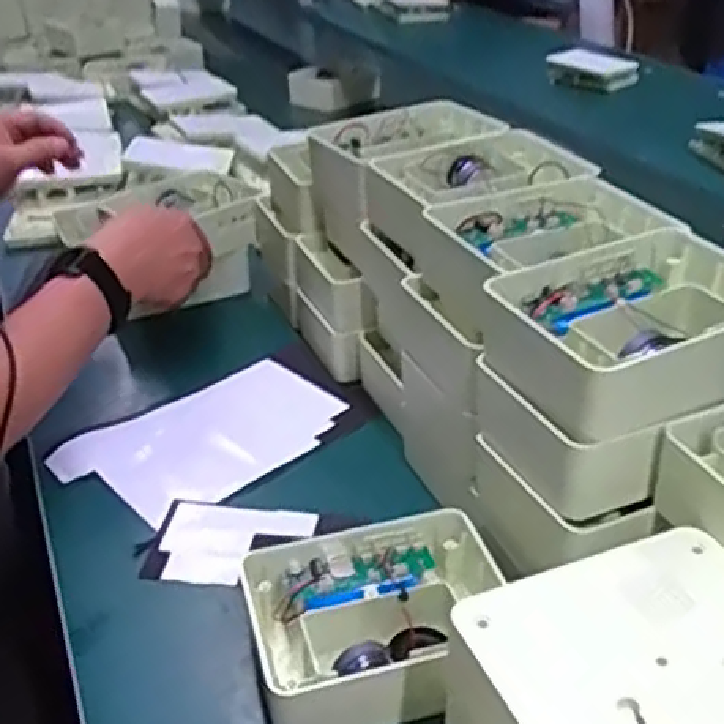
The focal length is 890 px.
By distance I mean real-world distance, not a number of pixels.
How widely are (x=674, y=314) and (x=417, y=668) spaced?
0.244 meters

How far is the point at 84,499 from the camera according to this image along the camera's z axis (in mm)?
636

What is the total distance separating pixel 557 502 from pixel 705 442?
0.082 meters

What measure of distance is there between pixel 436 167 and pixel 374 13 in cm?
161.9

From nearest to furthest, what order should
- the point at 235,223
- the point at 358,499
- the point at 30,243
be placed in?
the point at 358,499
the point at 235,223
the point at 30,243

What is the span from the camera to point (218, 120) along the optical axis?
1.385 metres

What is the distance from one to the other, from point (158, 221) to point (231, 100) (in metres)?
0.698

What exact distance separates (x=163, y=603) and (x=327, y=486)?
0.152 meters

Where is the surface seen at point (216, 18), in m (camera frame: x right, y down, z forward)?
(-0.371, -0.879, 2.276)

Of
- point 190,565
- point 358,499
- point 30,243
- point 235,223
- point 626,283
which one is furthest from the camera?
point 30,243

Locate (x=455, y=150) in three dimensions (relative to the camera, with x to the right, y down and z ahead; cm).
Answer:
(7.2, -16.4, 69.6)

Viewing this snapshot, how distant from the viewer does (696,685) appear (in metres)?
0.361

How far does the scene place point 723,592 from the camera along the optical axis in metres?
0.400

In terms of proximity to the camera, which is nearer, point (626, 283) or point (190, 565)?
point (626, 283)

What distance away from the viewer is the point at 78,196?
42.83 inches

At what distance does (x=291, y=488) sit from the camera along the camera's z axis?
65.2 cm

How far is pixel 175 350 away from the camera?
0.878 meters

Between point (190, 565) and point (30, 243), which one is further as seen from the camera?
point (30, 243)

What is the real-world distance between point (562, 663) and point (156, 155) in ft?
3.151

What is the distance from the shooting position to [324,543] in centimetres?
53.7

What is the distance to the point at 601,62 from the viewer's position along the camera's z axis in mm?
1579

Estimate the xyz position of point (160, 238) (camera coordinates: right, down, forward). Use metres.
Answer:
(-0.172, -0.105, 0.758)

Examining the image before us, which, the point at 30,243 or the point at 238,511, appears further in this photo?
the point at 30,243
